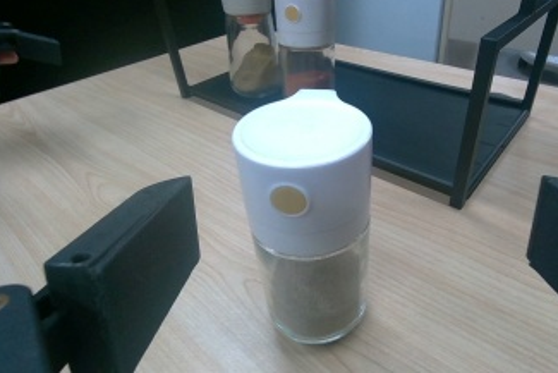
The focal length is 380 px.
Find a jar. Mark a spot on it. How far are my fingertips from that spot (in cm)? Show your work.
Where the fingertips would meet: pixel (360, 189), depth ≈ 11.2 cm
Jar: pixel (308, 226), depth ≈ 14.6 cm
Forward = object depth - fingertip depth = 14.6 - 11.2 = 3.4 cm
Right of the fingertips ≈ -1.8 cm
Down from the fingertips ≈ 1.6 cm
Total distance = √(forward² + right² + down²) = √(3.4² + (-1.8)² + 1.6²) = 4.2 cm
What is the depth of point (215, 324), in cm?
22.6
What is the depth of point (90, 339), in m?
0.061
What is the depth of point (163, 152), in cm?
40.5
